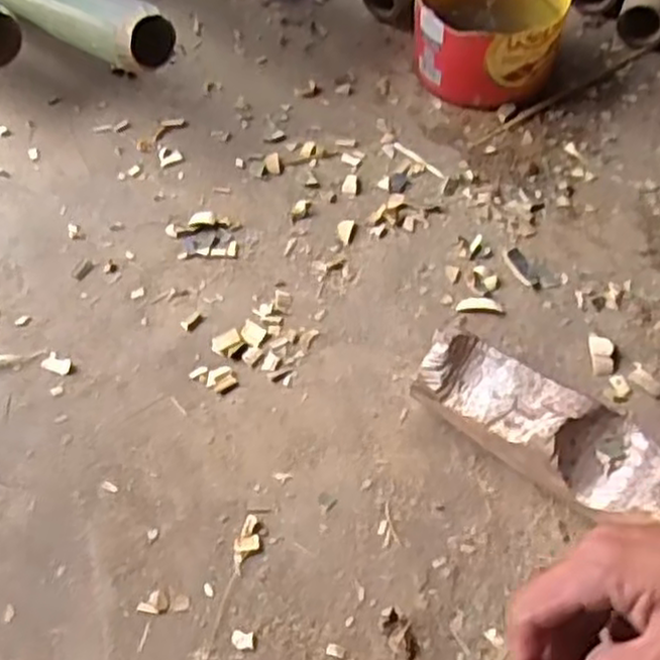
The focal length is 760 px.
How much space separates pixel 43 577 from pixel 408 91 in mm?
551

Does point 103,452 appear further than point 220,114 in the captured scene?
No

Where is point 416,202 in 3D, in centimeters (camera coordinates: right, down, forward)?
(7.8, -11.8, 69.5)

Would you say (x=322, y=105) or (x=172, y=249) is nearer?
(x=172, y=249)

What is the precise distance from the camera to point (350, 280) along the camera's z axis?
26.08 inches

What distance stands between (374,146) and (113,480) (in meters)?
0.39

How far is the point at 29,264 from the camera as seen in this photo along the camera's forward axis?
0.69 meters

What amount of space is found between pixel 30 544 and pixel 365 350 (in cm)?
29.2

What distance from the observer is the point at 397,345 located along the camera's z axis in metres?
0.63

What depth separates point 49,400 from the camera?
621 mm

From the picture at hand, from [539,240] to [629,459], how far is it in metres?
0.22

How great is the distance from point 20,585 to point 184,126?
1.470 ft

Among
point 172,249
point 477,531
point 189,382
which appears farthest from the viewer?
point 172,249

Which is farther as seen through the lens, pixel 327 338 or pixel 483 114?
pixel 483 114

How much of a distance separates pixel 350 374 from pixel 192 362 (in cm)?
13.1

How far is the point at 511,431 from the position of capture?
0.54m

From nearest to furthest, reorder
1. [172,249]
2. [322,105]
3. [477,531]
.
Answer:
[477,531] < [172,249] < [322,105]

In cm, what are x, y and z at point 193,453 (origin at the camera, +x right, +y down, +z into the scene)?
(-10.7, 9.4, 59.8)

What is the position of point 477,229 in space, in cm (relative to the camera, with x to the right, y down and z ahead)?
(13.0, -9.1, 67.9)

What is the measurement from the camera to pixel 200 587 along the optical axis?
1.801ft

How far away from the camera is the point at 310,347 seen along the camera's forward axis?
0.64 metres

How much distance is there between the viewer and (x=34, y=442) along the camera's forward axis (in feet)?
1.98

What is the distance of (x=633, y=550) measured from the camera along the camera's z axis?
32.4 cm
